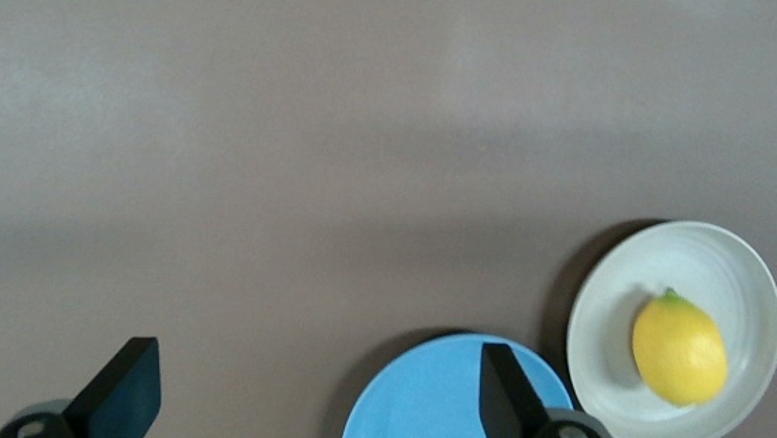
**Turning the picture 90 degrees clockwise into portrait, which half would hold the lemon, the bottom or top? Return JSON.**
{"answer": "bottom"}

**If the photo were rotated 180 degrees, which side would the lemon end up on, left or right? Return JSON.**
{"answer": "left"}

